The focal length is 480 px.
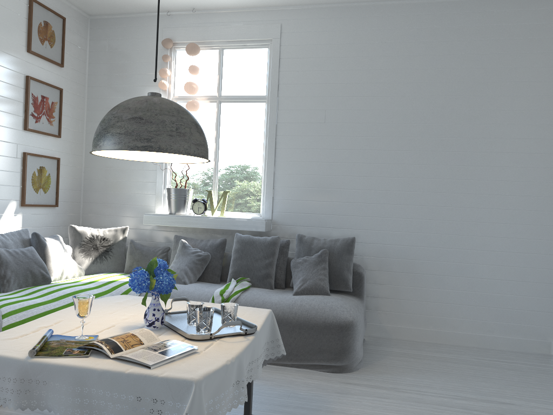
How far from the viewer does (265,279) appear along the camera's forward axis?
4.86m

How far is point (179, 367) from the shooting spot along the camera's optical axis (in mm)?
1885

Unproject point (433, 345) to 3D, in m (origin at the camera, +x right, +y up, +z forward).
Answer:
(1.65, -1.35, 5.01)

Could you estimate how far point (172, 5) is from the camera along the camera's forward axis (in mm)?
5636

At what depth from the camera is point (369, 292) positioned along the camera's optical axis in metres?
5.33

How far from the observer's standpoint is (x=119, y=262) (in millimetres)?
5452

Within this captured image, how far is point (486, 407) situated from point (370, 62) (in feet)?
11.9

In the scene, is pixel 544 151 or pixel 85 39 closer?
pixel 544 151

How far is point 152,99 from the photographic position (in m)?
2.32

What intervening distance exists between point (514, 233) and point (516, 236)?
0.04m

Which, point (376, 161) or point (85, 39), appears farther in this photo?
point (85, 39)

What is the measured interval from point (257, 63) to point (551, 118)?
3240 mm

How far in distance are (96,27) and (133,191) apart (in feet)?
7.03

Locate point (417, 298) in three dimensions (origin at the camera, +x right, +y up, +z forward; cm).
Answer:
(154, -90, 521)

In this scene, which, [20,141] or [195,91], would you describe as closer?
[20,141]

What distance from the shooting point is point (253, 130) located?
569 centimetres

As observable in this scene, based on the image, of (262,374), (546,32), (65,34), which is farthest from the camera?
(65,34)

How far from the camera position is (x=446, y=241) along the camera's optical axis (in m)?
5.14

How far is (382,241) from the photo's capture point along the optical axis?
17.4 feet

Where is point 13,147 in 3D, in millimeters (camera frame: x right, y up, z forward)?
(-2737, 718, 4987)

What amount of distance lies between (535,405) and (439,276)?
5.90 ft

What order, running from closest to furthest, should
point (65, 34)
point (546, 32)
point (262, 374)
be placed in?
point (262, 374) < point (546, 32) < point (65, 34)

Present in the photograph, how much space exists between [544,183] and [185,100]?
4.12m
